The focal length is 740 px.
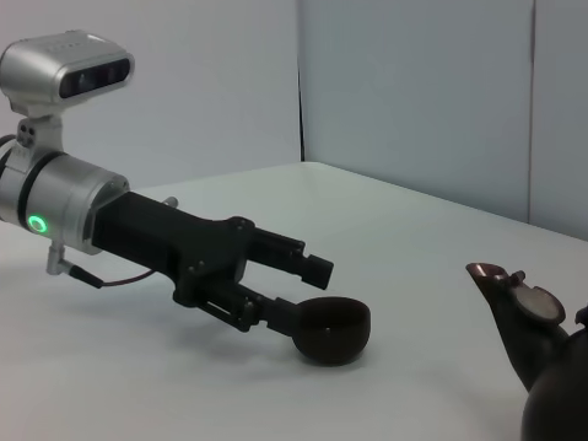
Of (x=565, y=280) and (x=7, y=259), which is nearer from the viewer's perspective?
(x=565, y=280)

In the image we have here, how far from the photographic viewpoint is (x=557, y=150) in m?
0.675

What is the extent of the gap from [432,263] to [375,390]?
21.5 centimetres

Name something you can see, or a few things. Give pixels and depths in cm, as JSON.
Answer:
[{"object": "teacup", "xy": [330, 328], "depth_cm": 44.0}]

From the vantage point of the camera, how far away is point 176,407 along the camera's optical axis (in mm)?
415

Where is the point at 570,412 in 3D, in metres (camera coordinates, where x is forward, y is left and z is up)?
(0.282, -0.102, -0.071)

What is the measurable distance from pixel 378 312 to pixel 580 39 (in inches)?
11.87

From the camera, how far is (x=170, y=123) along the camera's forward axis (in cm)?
90.4

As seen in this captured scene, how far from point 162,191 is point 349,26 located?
299mm

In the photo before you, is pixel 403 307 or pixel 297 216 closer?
pixel 403 307

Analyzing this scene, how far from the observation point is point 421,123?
818 millimetres

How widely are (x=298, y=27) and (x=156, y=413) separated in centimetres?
66.6

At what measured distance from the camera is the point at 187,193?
879mm

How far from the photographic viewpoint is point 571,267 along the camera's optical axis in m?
0.603

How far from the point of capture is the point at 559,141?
671 mm

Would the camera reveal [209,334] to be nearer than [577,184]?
Yes

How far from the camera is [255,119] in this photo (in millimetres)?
968

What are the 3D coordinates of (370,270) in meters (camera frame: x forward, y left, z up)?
(0.609, -0.062, -0.041)
